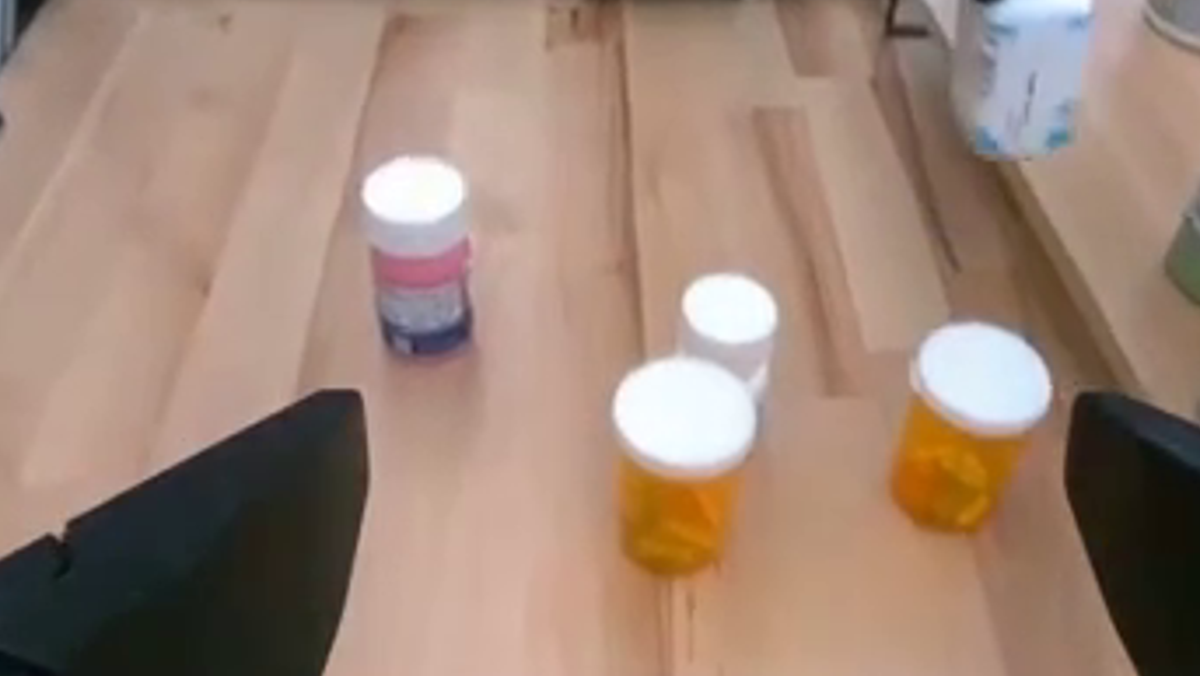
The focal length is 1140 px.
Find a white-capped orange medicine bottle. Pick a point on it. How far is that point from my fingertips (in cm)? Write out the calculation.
Where the fingertips would meet: at (735, 434), depth ~ 10.9 cm
White-capped orange medicine bottle: at (977, 404), depth ~ 37.2 cm
Forward = object depth - fingertip depth = 37.2 - 10.9 = 26.3 cm
Right of the fingertips ~ 10.5 cm
Down from the fingertips ~ 3.5 cm
Straight-line distance = sqrt(forward**2 + right**2 + down**2) = sqrt(26.3**2 + 10.5**2 + 3.5**2) = 28.5 cm
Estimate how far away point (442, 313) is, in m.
0.446
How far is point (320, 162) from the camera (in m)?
0.554
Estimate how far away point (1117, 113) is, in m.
0.543
